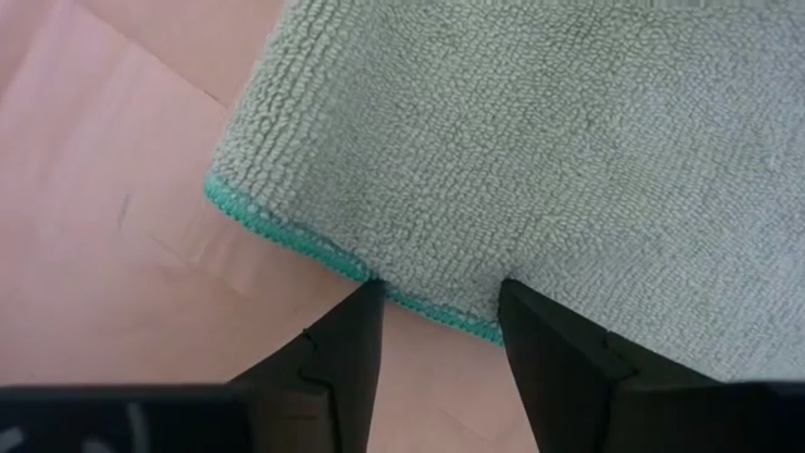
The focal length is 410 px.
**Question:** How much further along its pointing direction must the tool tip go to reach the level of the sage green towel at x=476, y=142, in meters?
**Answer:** 0.009

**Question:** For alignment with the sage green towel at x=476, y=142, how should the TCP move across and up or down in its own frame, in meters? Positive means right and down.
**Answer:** (0.008, -0.041)

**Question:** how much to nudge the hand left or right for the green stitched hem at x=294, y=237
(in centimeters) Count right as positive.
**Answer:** -3.7

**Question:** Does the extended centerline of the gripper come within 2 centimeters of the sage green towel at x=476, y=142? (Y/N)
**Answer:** N

